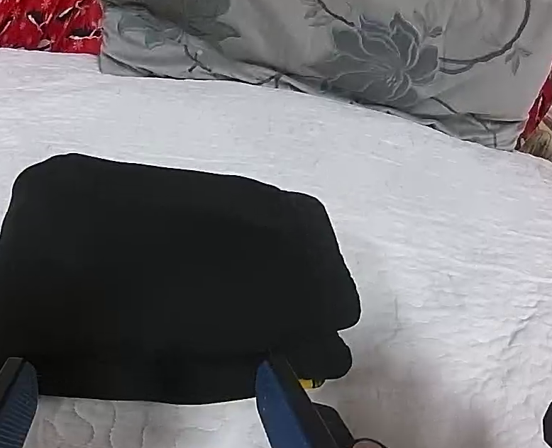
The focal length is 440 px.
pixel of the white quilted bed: (451, 283)
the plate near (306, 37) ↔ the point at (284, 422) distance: no plate in this image
